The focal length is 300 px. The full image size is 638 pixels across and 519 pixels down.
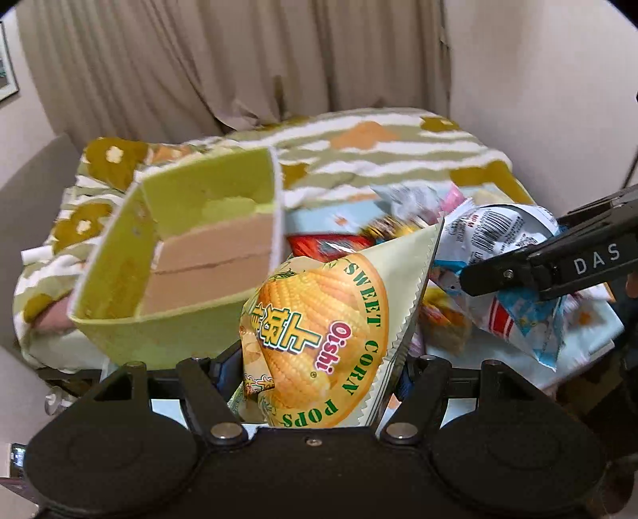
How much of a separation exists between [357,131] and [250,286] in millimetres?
901

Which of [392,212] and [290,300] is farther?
[392,212]

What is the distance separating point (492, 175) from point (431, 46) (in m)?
0.88

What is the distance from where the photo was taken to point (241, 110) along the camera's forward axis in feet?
4.05

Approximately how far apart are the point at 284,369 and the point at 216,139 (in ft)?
4.68

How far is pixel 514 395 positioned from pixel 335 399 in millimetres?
62

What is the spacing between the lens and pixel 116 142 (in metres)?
0.95

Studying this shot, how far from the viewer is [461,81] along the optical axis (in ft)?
3.58

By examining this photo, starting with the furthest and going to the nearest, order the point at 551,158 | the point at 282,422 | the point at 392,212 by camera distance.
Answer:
the point at 551,158 → the point at 392,212 → the point at 282,422

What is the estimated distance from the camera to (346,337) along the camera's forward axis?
10.1cm

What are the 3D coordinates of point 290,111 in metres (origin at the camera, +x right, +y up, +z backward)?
(-0.121, 0.810, -1.299)

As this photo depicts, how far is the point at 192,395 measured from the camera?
0.07 meters

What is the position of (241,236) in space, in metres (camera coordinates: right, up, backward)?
(-0.120, 0.065, -0.473)

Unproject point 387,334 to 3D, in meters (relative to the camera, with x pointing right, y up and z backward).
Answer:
(0.026, -0.021, -0.105)

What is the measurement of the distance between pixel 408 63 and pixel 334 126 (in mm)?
614

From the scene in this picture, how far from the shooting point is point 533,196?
2.959 feet

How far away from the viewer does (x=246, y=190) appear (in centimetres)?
47.6

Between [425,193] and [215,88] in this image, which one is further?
[215,88]

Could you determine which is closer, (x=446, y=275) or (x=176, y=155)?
(x=446, y=275)

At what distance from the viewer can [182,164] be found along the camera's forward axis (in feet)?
1.40

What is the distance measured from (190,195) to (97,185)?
2.940 feet

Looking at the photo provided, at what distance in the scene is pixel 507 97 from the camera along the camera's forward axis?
0.84m

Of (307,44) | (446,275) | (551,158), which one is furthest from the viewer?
(307,44)
